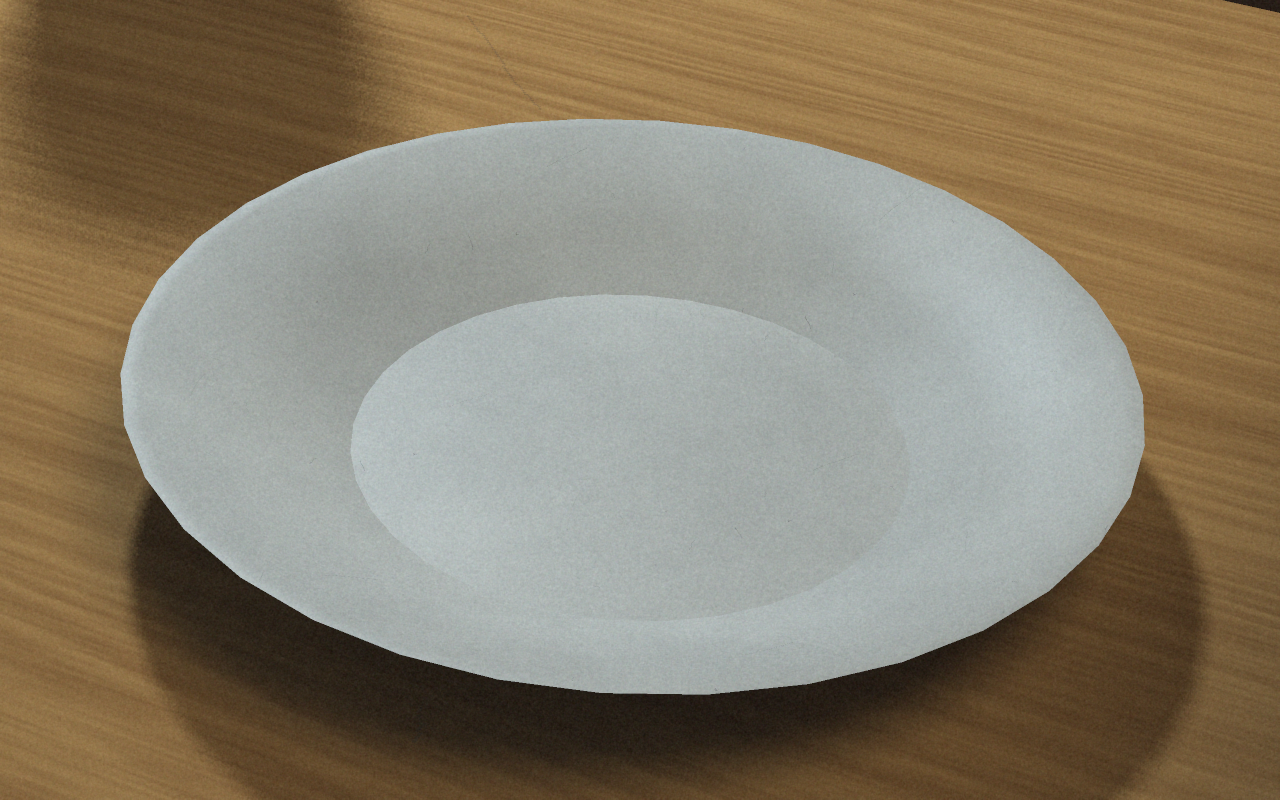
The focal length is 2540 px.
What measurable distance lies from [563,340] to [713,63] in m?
0.121

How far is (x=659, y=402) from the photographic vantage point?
0.432 m

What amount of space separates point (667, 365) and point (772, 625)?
0.254 feet

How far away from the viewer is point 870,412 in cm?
43.3

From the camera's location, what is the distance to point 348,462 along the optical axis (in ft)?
1.355

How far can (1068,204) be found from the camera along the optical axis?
50.3 cm

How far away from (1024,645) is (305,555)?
111mm

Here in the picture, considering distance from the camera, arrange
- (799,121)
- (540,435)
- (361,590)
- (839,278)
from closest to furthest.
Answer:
(361,590), (540,435), (839,278), (799,121)

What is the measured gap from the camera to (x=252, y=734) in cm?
36.5

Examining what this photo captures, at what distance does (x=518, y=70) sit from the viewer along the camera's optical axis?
0.540 m

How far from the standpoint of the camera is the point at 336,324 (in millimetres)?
438

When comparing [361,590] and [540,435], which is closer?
[361,590]

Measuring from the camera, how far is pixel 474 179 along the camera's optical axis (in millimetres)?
467

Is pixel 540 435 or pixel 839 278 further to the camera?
pixel 839 278

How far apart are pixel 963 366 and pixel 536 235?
84 millimetres

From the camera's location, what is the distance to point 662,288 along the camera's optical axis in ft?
1.512

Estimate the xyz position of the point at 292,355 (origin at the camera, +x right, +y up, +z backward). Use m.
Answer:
(-0.059, 0.008, -0.428)

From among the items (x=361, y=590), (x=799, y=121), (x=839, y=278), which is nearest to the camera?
(x=361, y=590)

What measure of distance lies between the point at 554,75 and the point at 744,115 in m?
0.042

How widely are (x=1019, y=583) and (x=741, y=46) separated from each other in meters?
0.214

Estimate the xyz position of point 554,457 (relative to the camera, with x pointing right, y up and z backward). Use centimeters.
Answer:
(-1.4, -0.9, -41.8)

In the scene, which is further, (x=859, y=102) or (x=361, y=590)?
(x=859, y=102)

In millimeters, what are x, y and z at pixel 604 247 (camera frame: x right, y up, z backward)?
(-7, 28, -465)
